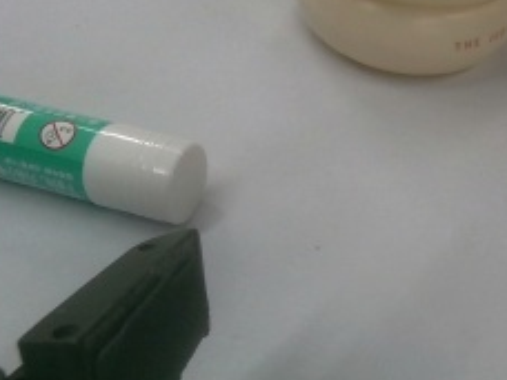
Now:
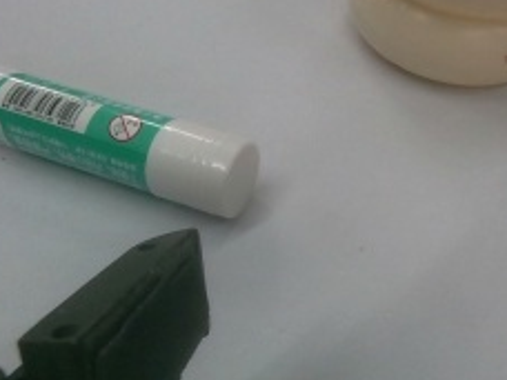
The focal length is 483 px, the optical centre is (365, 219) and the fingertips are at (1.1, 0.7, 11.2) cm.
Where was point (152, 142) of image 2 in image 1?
[88, 149]
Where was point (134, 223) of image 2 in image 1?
[76, 234]
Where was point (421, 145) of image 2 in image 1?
[377, 138]
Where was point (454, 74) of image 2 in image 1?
[407, 64]
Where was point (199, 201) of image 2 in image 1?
[143, 207]
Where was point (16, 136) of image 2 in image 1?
out of view
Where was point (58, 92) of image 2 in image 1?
out of view
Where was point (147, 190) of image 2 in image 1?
[87, 199]
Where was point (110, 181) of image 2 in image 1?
[46, 191]
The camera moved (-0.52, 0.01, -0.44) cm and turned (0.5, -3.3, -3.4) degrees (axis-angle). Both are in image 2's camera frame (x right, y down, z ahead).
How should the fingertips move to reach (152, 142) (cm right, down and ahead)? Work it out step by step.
Match in image 1: (88, 149)
Lens distortion: small
Without the rotation = (88, 149) rotated by (-0.5, 3.3, 3.4) degrees = (128, 140)
Shift in x = 128 - 152 = -24 px
Pixels from centre = 128 - 365 = -237 px
Depth = (focal length · move right - pixels from centre · move ahead) / shift = (483 · (-0.52) - (-237) · (-0.44)) / (-24) = (-251.16 - 104.28) / (-24) = -355.44 / (-24) = 14.8 cm
Right of the camera = (x - centre x) · depth / focal length = (152 - 365) · 14.8 / 483 = -6.5 cm
Down from the camera = (y - centre y) · depth / focal length = (142 - 219) · 14.8 / 483 = -2.4 cm
Offset = (right, down, depth) - fingertips = (-6.5, -2.4, 14.8) - (1.1, 0.7, 11.2) = (-7.6, -3.1, 3.6) cm
Between the fingers? no
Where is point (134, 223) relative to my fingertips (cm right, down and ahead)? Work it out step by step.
Match in image 1: (76, 234)
Lens distortion: small, but the point shifts too little to triangulate reliably
Estimated depth ≈ 15.3 cm
Right of the camera = (x - centre x) · depth / focal length = (134 - 365) · 15.3 / 483 = -7.3 cm
Down from the camera = (y - centre y) · depth / focal length = (223 - 219) · 15.3 / 483 = 0.1 cm
Offset = (right, down, depth) - fingertips = (-7.3, 0.1, 15.3) - (1.1, 0.7, 11.2) = (-8.4, -0.6, 4.1) cm
Between the fingers? no
